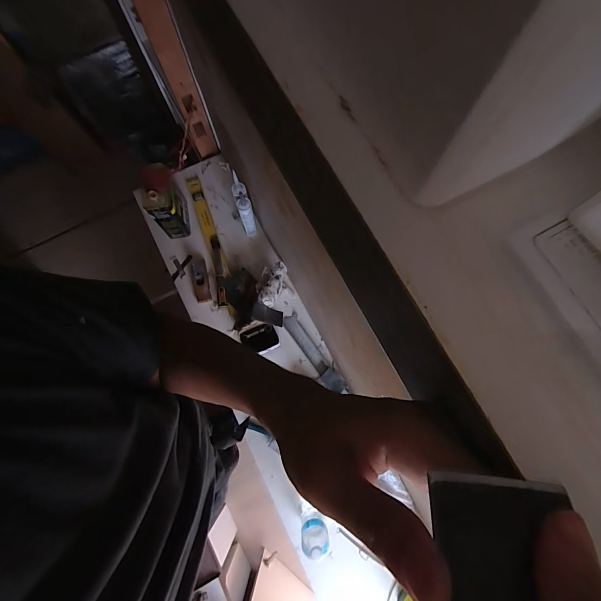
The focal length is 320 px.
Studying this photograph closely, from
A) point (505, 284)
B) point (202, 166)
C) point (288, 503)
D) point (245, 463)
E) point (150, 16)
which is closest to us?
point (505, 284)

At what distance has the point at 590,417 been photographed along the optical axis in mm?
123

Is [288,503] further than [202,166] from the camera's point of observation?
No

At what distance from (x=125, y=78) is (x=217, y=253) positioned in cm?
110.8

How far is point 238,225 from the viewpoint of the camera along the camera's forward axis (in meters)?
1.300

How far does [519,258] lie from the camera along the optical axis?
13.6 centimetres

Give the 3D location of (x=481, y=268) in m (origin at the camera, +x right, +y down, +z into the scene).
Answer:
(0.077, -0.014, 0.138)

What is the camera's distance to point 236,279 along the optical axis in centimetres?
119.4

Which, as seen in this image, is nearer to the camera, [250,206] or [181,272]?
[250,206]

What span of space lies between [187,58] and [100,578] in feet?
3.559

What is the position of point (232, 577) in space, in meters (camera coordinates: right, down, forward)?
(-0.311, 1.264, 1.474)

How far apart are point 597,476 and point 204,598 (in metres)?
1.583

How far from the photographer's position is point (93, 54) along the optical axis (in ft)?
4.856

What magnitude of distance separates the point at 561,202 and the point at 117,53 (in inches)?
77.25

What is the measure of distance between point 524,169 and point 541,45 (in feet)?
0.284

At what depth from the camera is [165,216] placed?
1.083m

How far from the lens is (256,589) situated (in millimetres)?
1364

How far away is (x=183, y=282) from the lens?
1214 millimetres

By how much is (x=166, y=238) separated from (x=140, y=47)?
0.760m

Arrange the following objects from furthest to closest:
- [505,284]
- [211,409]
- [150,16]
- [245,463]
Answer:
[245,463] > [211,409] > [150,16] > [505,284]

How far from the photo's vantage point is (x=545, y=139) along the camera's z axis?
0.125 metres

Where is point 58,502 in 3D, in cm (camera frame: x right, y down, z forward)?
(-13.8, 11.5, 18.4)

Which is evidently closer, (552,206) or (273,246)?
(552,206)
